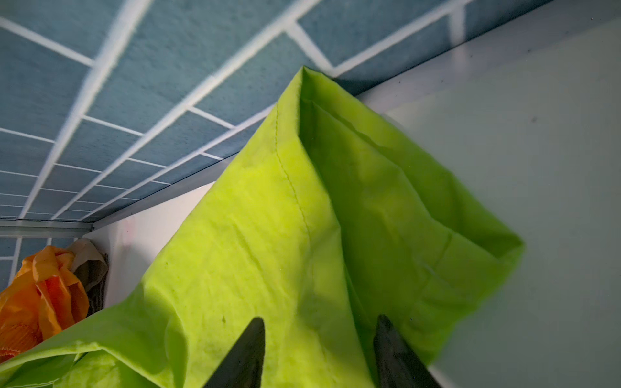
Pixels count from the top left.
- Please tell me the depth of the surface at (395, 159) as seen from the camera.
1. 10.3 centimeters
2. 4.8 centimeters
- 1. 10.3 centimeters
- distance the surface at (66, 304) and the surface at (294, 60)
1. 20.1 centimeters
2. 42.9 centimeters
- 2. 42.9 centimeters
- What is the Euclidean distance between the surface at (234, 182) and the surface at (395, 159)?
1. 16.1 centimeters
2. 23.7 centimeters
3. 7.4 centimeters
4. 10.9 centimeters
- 4. 10.9 centimeters
